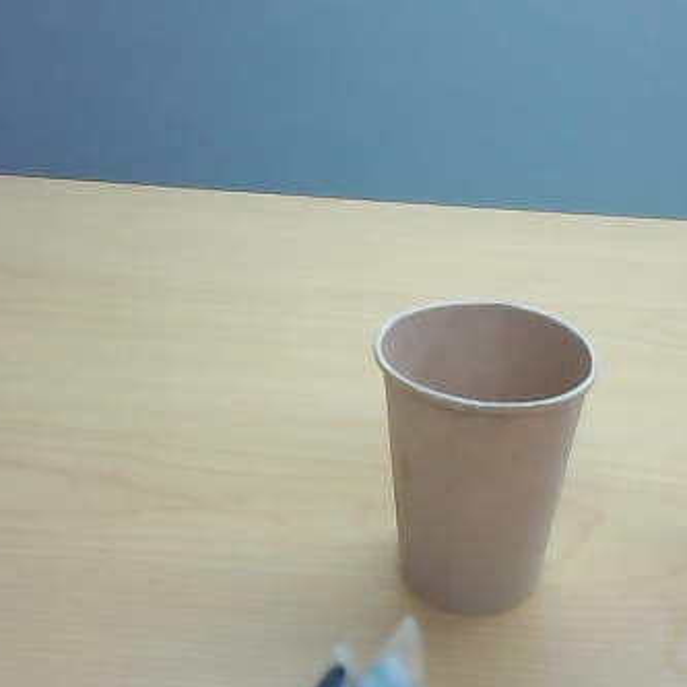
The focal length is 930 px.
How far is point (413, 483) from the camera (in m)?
0.31
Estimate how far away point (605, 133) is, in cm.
68.9
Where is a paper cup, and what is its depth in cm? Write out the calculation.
Pixel: (485, 378)
Edge pixels: (478, 301), (514, 604)
Apparent size = sqrt((514 - 478)^2 + (604 - 301)^2) = 305 px
True size ≈ 10.9 cm
Depth = focal length * true size / apparent size = 930 * 10.9 / 305 = 33.2 cm
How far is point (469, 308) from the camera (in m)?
0.34
